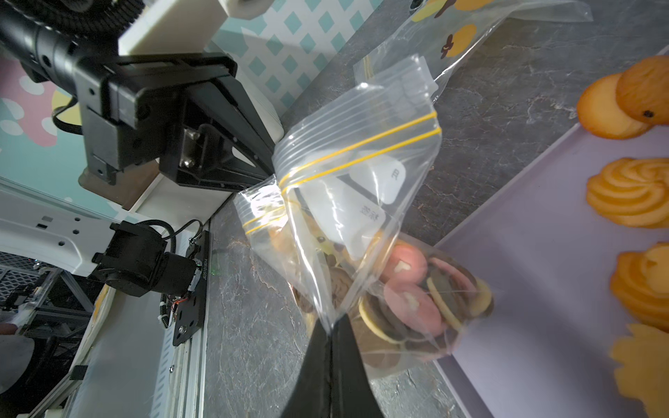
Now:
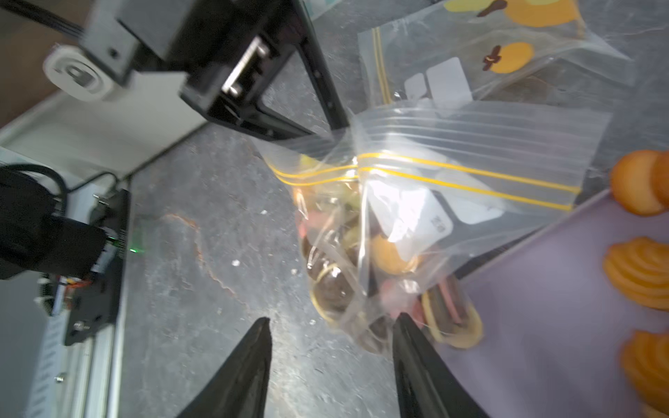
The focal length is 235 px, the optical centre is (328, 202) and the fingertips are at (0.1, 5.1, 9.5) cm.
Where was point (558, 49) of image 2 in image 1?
[496, 18]
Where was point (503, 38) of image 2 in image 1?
[455, 27]
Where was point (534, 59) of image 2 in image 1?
[478, 34]
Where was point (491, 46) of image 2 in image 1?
[446, 37]
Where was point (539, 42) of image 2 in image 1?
[481, 19]
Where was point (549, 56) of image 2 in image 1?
[489, 27]
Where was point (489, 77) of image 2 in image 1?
[446, 63]
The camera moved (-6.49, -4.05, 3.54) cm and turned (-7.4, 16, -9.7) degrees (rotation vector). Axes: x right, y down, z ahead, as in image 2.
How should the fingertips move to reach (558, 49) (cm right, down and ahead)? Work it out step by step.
Match in image 1: (496, 18)
Lens distortion: small
With the camera's turn undone = (496, 18) rotated by (7.4, -16, 9.7) degrees = (450, 25)
Shift in x = 450 − 558 = -108 px
Pixels from centre = 450 − 328 = 122 px
Depth = (focal length × move right − pixels from centre × move ahead) ÷ shift = (235 × (-6.49) − 122 × 3.54) ÷ (-108) = (-1525.15 − 431.88) ÷ (-108) = -1957.03 ÷ (-108) = 18.1 cm
Right of the camera ≈ 17.9 cm
Down from the camera ≈ -11.0 cm
Offset = (right, down, depth) − fingertips = (17.9, -11.0, 18.1) − (0.1, 5.1, 9.5) = (17.8, -16.1, 8.6) cm
Between the fingers? no
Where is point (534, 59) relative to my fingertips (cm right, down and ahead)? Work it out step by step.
Match in image 1: (478, 34)
Lens distortion: small
With the camera's turn undone = (478, 34) rotated by (7.4, -16, 9.7) degrees = (433, 35)
Shift in x = 433 − 534 = -101 px
Pixels from centre = 433 − 328 = 105 px
Depth = (focal length × move right − pixels from centre × move ahead) ÷ shift = (235 × (-6.49) − 105 × 3.54) ÷ (-101) = (-1525.15 − 371.7) ÷ (-101) = -1896.85 ÷ (-101) = 18.8 cm
Right of the camera ≈ 16.6 cm
Down from the camera ≈ -10.7 cm
Offset = (right, down, depth) − fingertips = (16.6, -10.7, 18.8) − (0.1, 5.1, 9.5) = (16.5, -15.8, 9.3) cm
Between the fingers? no
